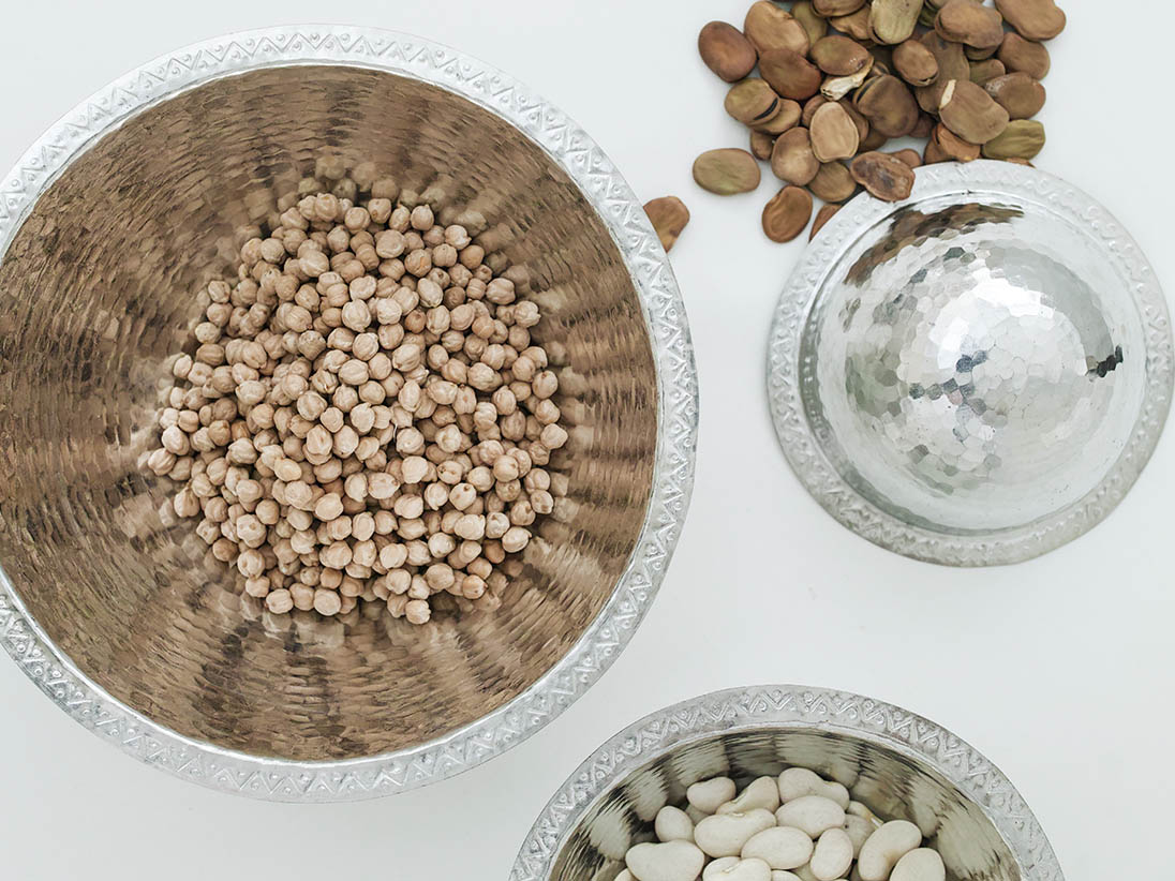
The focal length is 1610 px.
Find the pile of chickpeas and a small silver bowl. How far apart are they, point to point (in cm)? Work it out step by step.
Pile of chickpeas: at (365, 412), depth: about 53.0 cm
Small silver bowl: at (969, 366), depth: about 51.1 cm
Gap in the image plane: about 19.5 cm
Depth gap = 53.0 - 51.1 = 1.9 cm
Total distance = sqrt(gap in the image plane^2 + depth gap^2) = sqrt(19.5^2 + 1.9^2) = 19.6 cm
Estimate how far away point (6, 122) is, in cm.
56.2
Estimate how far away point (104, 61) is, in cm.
56.1
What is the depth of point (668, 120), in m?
0.57
